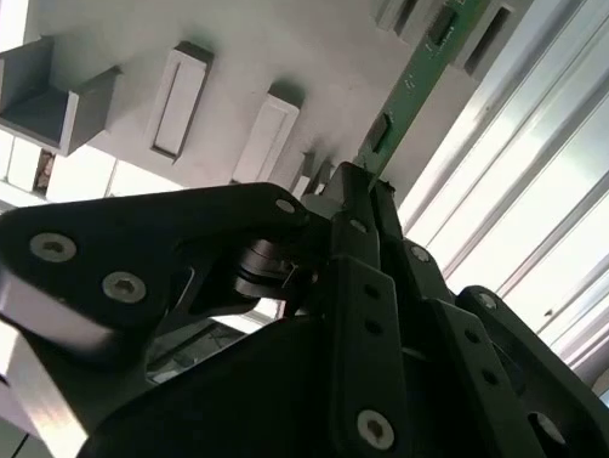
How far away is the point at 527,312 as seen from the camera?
0.306 m

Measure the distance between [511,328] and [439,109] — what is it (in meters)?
0.147

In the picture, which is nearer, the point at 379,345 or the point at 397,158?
the point at 379,345

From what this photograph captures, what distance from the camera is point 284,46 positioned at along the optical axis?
0.225 m

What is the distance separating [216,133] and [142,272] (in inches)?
7.15

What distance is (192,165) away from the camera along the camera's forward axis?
0.862ft

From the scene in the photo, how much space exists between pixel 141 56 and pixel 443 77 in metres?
0.146

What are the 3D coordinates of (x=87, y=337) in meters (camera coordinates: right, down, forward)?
(-0.031, 0.015, 0.070)

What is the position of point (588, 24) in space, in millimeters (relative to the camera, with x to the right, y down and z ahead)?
(132, -94, 213)

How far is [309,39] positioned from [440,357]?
0.175 meters

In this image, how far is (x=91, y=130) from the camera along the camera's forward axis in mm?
239

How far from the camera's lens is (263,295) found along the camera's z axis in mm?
114

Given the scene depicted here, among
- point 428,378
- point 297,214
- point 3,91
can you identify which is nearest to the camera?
point 428,378

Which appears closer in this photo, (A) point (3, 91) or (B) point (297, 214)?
(B) point (297, 214)

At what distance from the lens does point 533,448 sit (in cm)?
7.2

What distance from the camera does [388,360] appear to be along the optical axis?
0.259 ft

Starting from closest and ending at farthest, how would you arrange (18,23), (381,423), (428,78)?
(381,423), (428,78), (18,23)

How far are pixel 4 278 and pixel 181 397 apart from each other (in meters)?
0.031

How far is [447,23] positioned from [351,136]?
9.5 cm

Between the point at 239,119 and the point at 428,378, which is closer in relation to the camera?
the point at 428,378

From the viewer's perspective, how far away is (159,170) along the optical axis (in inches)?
10.53

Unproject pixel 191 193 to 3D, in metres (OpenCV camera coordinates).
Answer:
(-0.024, -0.008, 0.104)

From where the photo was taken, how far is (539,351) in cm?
10.7
